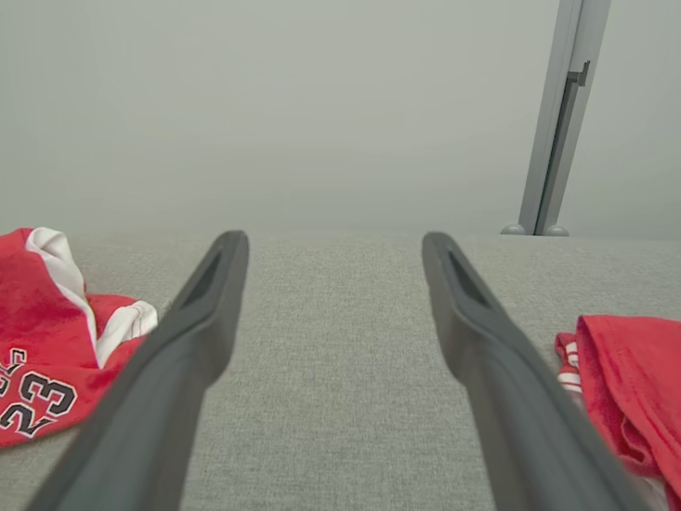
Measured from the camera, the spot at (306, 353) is 29.7 centimeters away.
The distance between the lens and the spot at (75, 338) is 28.0 centimeters.
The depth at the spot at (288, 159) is 72.2 centimeters.
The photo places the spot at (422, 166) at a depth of 70.9 centimeters.
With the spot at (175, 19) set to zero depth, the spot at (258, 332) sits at -31.1 centimeters.
